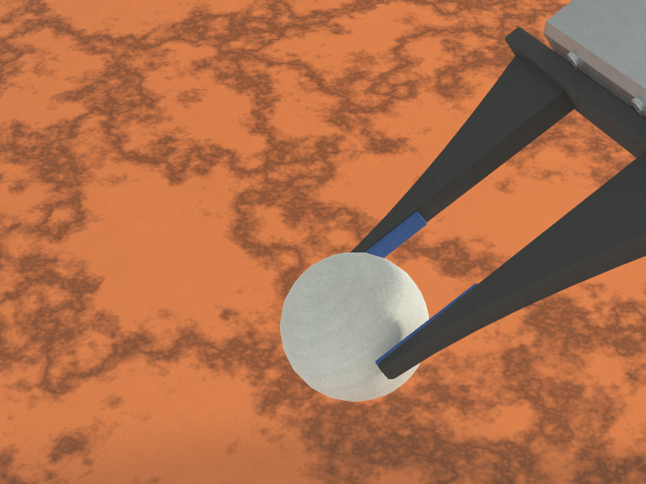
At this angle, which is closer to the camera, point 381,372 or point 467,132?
point 381,372

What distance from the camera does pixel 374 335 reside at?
0.306m

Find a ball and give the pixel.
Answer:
(350,324)

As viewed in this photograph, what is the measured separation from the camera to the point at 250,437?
669mm

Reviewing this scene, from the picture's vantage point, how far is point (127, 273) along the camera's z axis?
775mm

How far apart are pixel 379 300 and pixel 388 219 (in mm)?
42

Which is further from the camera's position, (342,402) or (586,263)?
(342,402)

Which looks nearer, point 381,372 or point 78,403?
point 381,372

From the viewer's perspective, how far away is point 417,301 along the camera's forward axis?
31.7 cm

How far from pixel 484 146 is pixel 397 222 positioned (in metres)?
0.032

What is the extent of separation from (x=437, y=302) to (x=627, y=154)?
211mm

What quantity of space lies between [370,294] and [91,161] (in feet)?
1.946

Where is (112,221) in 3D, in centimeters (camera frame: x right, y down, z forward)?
(-14.1, -1.4, 81.7)

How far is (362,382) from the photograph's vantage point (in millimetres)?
311

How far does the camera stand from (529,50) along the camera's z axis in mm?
353

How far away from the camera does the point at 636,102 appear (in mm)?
297

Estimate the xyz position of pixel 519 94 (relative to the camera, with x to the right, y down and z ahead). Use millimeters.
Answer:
(56, -42, 347)

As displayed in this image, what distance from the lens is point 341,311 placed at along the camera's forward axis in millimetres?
307
